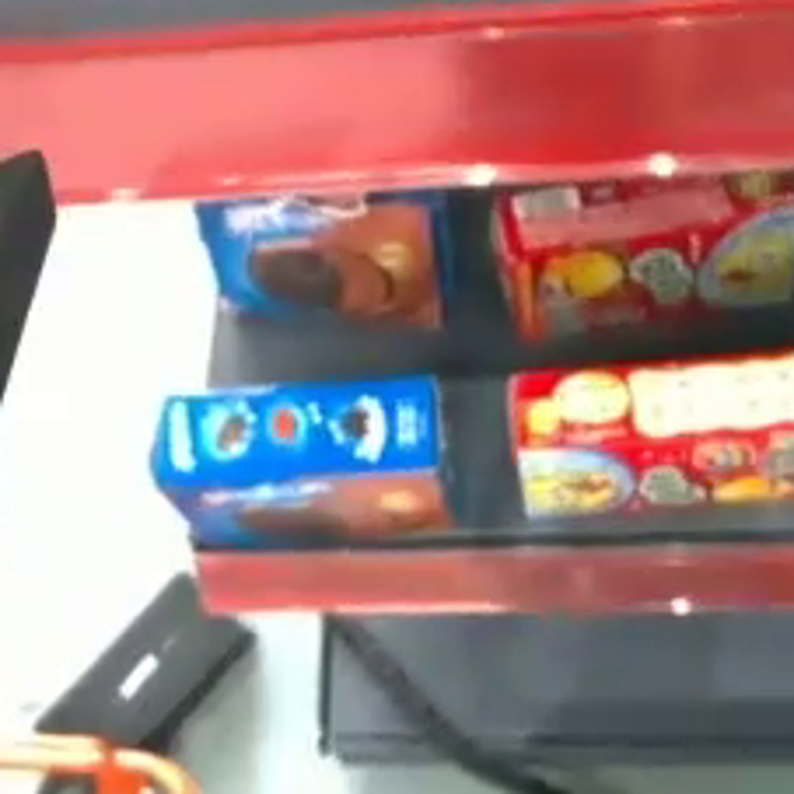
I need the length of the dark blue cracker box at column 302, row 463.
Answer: 13.0 centimetres
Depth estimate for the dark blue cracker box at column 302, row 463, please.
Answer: 51.1 centimetres
